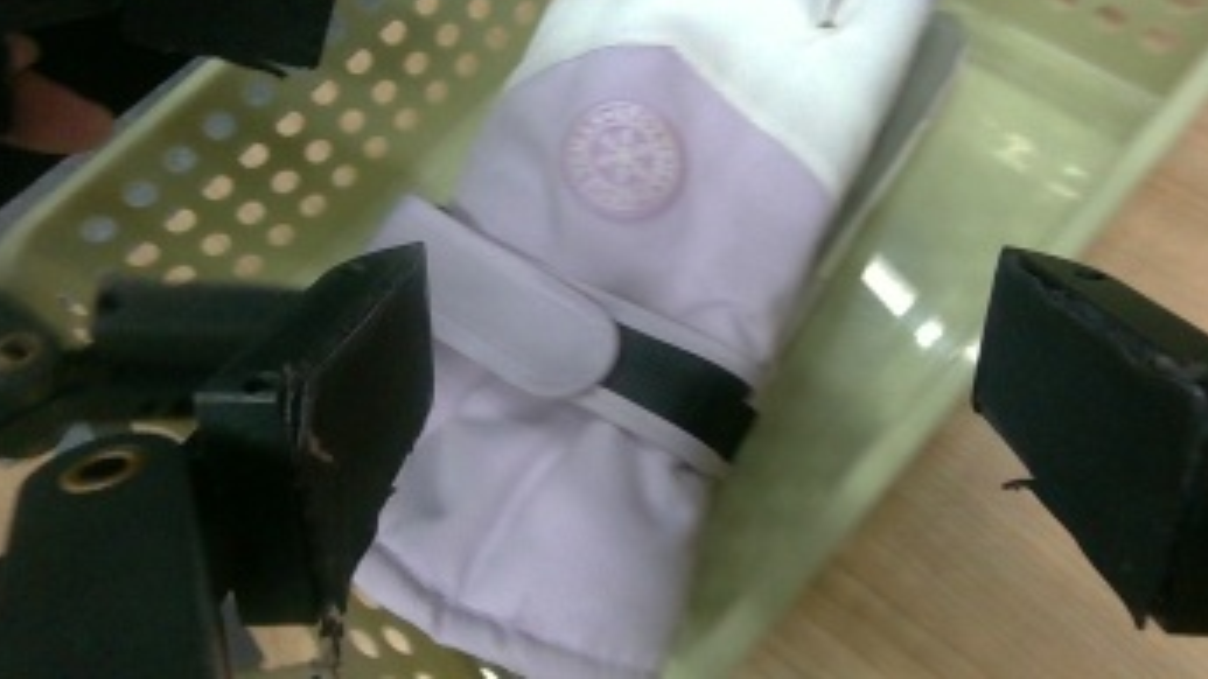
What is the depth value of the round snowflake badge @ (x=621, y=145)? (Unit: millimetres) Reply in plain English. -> From where the picture was taken, the round snowflake badge @ (x=621, y=145) is about 182 millimetres away.
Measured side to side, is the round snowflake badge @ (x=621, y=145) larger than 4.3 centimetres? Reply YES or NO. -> NO.
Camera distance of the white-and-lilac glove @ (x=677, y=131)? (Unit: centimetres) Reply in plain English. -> Along the camera's viewing axis, the white-and-lilac glove @ (x=677, y=131) is 18.5 centimetres out.
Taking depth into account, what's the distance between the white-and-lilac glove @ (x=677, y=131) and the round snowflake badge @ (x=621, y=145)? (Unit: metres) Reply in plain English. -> From the white-and-lilac glove @ (x=677, y=131) to the round snowflake badge @ (x=621, y=145) it is 0.014 metres.
